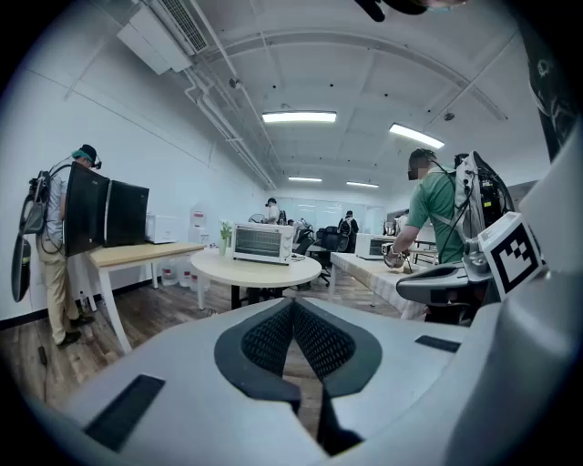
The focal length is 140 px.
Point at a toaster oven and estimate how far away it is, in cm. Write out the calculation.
Location: (263, 244)
Opposite edges: (231, 240), (291, 246)
Span in the image = √((291 - 231)² + (246 - 240)²) = 60 px
True span ≈ 46.0 cm
Distance = focal length × true span / span in the image = 140 × 46.0 / 60 = 107.3 cm
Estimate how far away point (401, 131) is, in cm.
193.6
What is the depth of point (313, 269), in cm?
97.5
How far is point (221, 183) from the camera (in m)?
3.317
